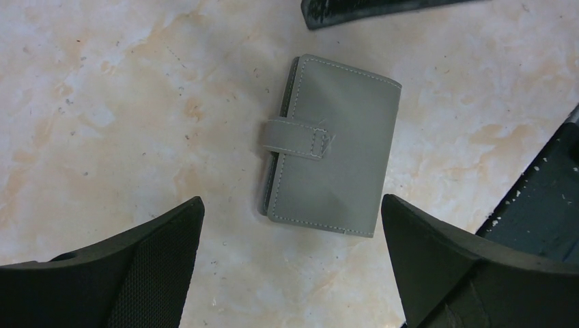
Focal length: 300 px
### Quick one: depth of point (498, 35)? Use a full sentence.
The depth of point (498, 35) is 226 millimeters.

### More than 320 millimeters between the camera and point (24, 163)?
no

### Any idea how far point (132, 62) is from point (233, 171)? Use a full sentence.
In the real scene, point (132, 62) and point (233, 171) are separated by 93 millimeters, point to point.

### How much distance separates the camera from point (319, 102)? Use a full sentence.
The camera is separated from point (319, 102) by 190 millimeters.

